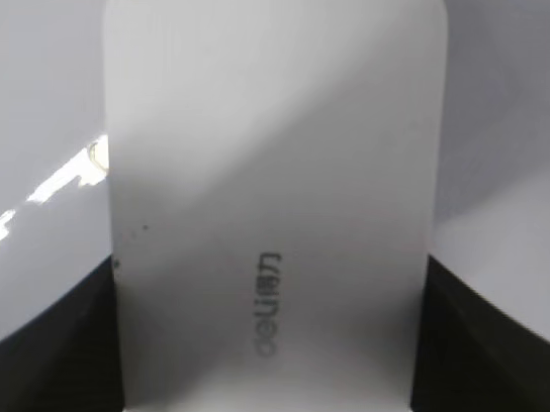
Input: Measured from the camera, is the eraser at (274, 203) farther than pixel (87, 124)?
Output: no
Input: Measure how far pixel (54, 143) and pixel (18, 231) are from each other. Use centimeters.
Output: That's roughly 4 cm.
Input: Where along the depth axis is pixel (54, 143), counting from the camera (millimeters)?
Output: 159 mm from the camera.
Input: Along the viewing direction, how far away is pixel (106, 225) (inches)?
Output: Depth: 7 in.
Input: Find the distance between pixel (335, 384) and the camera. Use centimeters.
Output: I'd say 10 cm.
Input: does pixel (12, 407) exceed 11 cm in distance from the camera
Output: no
